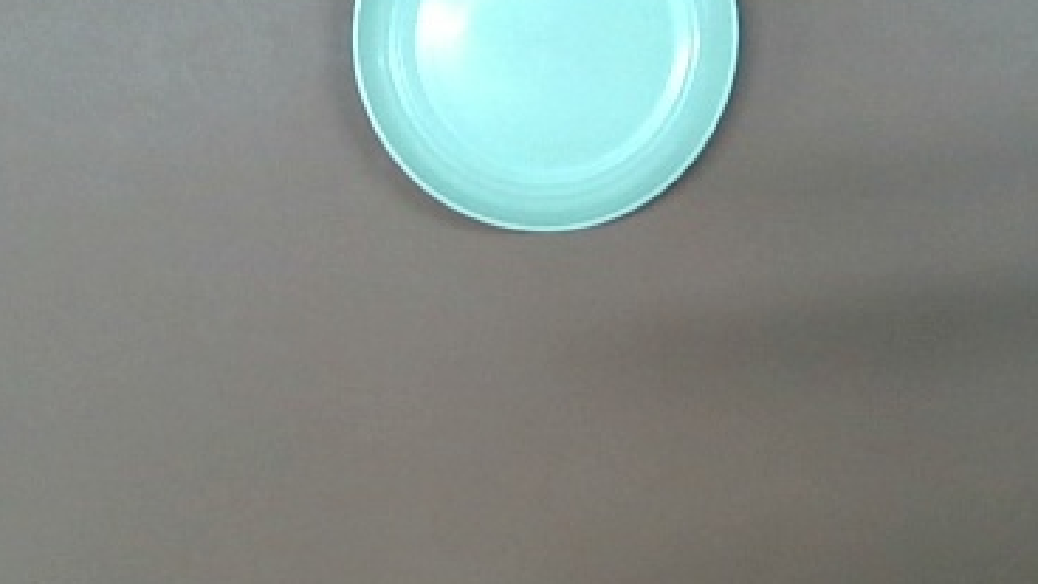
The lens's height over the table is 23.6 inches.
